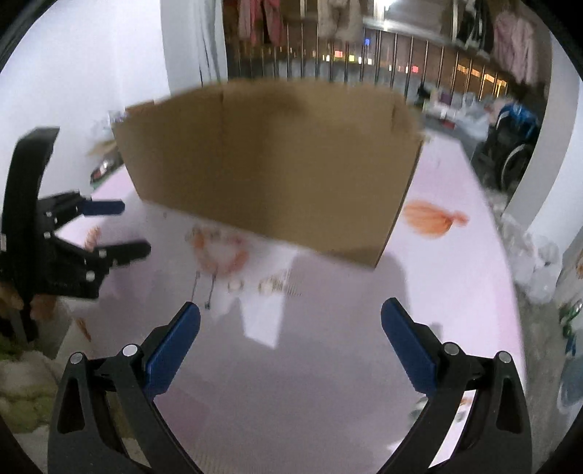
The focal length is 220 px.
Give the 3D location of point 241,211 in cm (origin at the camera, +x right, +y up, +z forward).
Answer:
(-3.8, 2.5, 17.8)

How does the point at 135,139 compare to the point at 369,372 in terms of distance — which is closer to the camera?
the point at 369,372

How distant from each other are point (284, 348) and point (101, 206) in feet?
0.81

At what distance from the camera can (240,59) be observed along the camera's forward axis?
1836mm

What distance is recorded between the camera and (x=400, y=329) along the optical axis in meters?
0.08

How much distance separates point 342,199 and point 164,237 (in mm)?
178

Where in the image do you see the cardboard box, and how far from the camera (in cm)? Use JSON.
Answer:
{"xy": [269, 164], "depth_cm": 12.8}

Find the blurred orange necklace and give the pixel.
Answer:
(218, 255)

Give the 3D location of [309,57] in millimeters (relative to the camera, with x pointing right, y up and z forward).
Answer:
(209, 1838, 1659)

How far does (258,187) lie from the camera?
14.8cm

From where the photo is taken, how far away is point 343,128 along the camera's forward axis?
0.308ft

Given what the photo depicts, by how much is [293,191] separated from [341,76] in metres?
2.31

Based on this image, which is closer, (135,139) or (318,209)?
(318,209)

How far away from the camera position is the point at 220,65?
1047 mm

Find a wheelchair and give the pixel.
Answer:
[510, 145]

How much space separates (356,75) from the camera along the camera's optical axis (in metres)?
1.66

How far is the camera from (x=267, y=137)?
114 mm

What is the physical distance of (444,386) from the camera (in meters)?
0.04

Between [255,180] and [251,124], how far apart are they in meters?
0.04

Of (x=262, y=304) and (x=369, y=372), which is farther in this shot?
(x=262, y=304)
